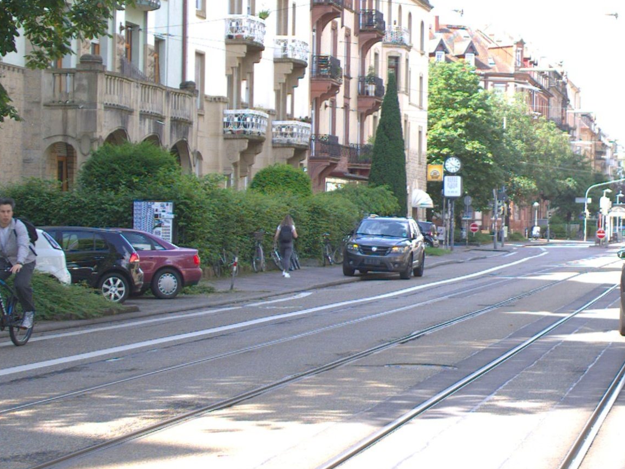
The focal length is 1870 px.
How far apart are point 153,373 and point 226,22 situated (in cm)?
5080

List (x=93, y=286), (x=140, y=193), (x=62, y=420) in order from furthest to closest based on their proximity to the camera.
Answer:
(x=140, y=193)
(x=93, y=286)
(x=62, y=420)

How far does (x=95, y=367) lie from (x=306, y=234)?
95.2 feet

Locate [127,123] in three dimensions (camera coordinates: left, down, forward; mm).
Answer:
(5022, -3000, 50764)

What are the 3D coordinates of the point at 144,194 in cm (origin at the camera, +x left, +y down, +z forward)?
(399, -94, 4442)

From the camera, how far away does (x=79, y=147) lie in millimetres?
52242

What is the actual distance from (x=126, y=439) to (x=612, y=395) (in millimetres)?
5546

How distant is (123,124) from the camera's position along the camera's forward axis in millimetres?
50632

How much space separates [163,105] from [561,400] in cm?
3865

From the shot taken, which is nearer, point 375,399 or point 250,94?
point 375,399

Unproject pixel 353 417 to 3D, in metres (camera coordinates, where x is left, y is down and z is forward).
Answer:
(-0.31, 1.39, 14.34)

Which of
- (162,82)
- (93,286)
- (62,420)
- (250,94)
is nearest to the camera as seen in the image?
(62,420)

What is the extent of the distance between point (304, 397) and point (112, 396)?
1.64 metres

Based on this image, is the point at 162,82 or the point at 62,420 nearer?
the point at 62,420

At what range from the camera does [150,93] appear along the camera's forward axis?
52826mm

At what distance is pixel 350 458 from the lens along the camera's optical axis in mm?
12071

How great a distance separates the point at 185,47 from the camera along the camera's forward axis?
6311 cm

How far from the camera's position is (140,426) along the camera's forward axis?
44.6 feet

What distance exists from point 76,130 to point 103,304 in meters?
21.2

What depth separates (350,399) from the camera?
15.7m

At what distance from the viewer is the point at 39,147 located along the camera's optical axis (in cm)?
4997

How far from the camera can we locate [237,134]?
226 ft

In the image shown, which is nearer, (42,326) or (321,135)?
(42,326)
